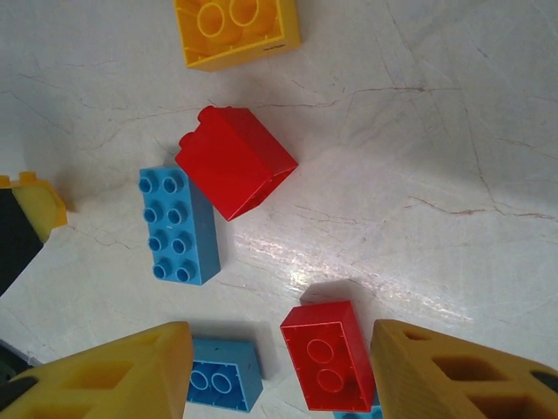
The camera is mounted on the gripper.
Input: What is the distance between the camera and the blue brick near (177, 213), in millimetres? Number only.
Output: 179
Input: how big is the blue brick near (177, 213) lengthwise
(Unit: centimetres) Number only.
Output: 6.1
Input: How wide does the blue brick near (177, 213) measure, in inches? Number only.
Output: 1.4
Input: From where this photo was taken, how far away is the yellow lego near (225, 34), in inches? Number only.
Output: 5.6
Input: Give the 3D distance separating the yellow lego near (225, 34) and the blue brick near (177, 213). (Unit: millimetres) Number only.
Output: 89
